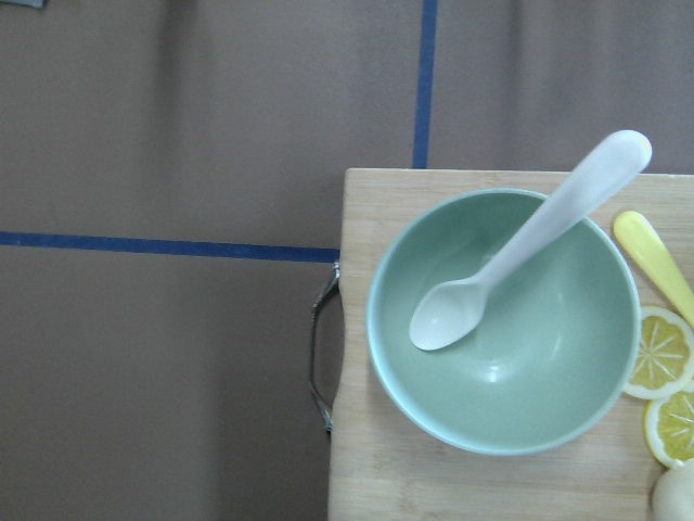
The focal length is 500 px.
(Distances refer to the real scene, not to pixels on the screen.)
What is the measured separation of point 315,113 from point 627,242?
22.4 centimetres

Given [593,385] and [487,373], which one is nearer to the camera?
[593,385]

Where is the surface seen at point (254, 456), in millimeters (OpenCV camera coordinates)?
(-66, 138, 351)

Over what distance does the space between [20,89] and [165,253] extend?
0.166 meters

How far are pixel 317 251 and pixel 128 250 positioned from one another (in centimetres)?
13.7

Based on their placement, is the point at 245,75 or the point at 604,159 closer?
the point at 604,159

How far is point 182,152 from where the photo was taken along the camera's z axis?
0.359 meters

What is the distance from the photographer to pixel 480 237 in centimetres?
29.8

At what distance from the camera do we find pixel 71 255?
364 millimetres

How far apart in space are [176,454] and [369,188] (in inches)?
9.10

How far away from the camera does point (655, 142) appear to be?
336mm

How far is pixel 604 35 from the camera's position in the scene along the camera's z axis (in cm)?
34.0

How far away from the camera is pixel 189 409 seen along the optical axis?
35.6 centimetres

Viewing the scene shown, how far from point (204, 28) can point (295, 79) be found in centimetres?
7.7

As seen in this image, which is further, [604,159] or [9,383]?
[9,383]

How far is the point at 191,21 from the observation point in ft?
1.184

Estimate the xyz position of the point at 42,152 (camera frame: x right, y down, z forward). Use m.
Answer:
(-0.224, -0.078, 0.367)

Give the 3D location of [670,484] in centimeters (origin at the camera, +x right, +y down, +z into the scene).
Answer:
(19.6, 13.7, 30.3)

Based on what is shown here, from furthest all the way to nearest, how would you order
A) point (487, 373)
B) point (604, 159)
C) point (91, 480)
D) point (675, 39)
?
point (91, 480), point (675, 39), point (487, 373), point (604, 159)

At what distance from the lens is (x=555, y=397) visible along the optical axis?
0.275 metres

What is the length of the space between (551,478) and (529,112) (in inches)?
9.55

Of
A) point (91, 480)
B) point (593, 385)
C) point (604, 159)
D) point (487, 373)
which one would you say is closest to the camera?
point (604, 159)

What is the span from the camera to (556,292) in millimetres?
293
